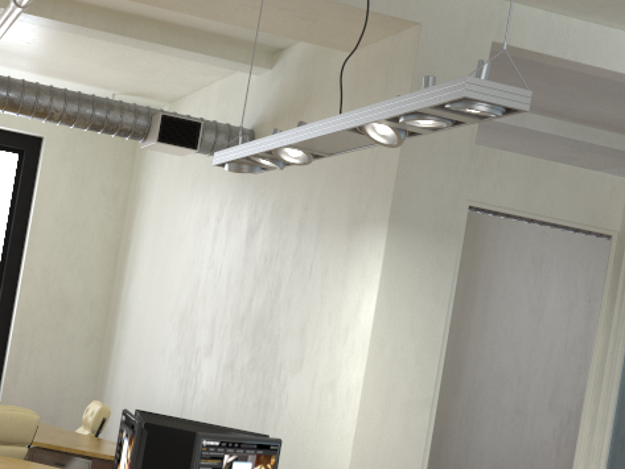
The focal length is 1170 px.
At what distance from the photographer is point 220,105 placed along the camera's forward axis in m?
12.0

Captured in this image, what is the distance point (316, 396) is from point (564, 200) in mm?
2215

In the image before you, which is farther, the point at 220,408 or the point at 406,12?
the point at 220,408

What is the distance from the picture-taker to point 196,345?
11.3 m

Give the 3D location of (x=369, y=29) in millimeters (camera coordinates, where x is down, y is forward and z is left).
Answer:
(-1445, 8669, -372)

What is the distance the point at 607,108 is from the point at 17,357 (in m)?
7.13

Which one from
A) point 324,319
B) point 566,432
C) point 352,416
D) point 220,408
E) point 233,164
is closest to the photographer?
point 233,164

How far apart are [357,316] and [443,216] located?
0.90 meters

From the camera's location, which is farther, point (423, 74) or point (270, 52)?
point (270, 52)

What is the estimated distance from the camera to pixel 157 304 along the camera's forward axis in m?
12.6

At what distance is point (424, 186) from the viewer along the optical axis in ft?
27.4

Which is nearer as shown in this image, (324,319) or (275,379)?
(324,319)

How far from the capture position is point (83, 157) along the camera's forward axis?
14368 millimetres

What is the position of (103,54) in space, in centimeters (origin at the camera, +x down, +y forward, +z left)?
(-181, 1169, 208)

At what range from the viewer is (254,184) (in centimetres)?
1067

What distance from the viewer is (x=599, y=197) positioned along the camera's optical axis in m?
8.92

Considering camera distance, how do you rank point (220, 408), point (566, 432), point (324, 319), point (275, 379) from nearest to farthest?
point (324, 319) < point (275, 379) < point (220, 408) < point (566, 432)

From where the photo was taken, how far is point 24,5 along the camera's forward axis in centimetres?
863

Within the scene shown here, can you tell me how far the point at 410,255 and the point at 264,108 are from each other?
3.00 meters

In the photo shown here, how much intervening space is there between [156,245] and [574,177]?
552cm

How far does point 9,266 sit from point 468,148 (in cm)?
741

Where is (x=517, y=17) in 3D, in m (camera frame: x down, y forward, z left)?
(-1.49, 8.70, -1.37)

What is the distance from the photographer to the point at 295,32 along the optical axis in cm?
896
